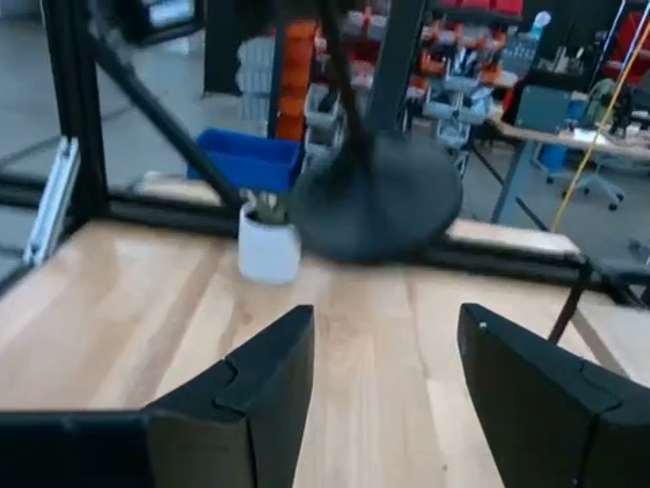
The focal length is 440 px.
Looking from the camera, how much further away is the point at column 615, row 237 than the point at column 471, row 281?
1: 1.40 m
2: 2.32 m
2
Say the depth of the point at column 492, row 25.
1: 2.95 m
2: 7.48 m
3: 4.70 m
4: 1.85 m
4
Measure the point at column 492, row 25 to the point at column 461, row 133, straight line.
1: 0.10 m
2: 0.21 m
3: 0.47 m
3
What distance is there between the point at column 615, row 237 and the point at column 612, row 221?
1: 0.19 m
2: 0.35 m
2
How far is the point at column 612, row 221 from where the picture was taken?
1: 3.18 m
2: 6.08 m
1
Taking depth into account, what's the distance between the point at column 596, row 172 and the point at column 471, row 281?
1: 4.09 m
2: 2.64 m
1
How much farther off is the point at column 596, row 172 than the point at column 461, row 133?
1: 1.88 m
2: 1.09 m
1
